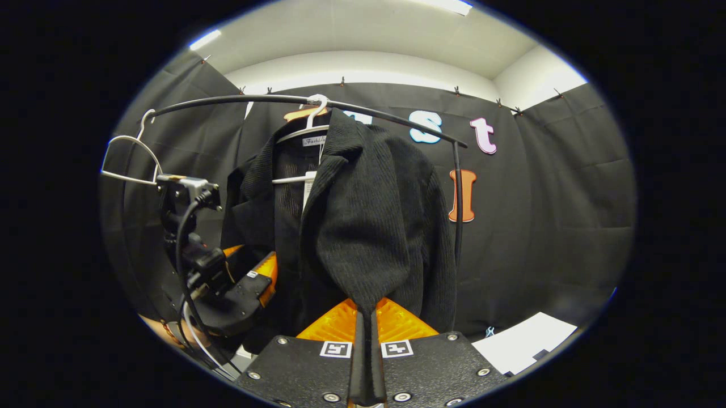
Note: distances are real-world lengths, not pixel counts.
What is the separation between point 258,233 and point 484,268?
1136 mm

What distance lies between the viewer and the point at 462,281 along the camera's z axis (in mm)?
874

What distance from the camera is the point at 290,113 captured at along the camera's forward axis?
939mm

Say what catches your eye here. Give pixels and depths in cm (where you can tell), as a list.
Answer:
- upright post [458,196]: 46.3 cm
- jacket [369,215]
- rail [238,100]: 23.8 cm
- white sheet [527,338]

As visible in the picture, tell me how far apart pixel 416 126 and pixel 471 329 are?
1.493m

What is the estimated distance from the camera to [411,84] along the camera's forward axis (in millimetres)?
993

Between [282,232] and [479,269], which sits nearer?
[282,232]

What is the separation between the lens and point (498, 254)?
2.775 feet

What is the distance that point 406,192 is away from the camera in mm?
223

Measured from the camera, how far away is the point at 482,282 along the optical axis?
2.813ft

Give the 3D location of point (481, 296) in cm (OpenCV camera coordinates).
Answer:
(76.2, 65.0, 85.8)

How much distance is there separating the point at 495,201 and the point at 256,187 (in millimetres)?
1108

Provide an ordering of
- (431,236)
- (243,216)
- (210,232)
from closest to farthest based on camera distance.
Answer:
(431,236), (243,216), (210,232)

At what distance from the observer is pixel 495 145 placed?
0.834 metres

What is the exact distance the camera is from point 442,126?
873 mm

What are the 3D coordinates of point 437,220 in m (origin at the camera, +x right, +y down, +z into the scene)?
(0.098, 0.019, 0.227)

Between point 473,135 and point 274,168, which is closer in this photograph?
point 274,168

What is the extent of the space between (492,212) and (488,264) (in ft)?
1.158
